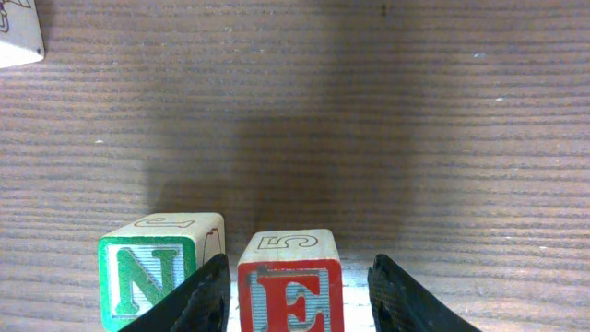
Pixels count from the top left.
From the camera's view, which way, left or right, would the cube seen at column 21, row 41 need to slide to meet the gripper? Right
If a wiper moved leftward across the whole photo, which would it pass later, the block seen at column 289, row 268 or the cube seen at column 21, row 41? The cube
